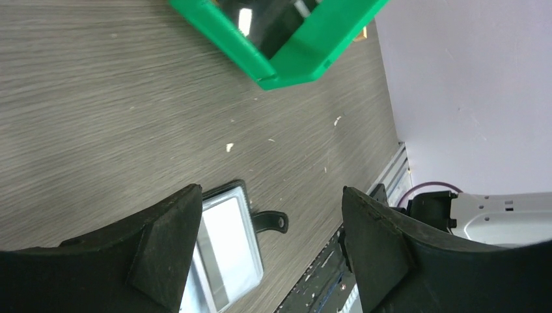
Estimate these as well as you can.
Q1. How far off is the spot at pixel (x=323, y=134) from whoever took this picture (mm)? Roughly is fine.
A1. around 423 millimetres

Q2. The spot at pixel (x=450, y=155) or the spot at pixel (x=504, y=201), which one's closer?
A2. the spot at pixel (x=504, y=201)

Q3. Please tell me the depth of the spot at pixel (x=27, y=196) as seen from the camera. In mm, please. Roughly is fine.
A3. around 161 millimetres

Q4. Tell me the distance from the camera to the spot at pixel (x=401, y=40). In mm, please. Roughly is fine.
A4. around 626 millimetres

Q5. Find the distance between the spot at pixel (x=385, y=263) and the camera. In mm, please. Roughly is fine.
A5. around 92 millimetres

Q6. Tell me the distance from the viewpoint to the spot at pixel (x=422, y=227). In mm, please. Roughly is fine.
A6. around 88 millimetres

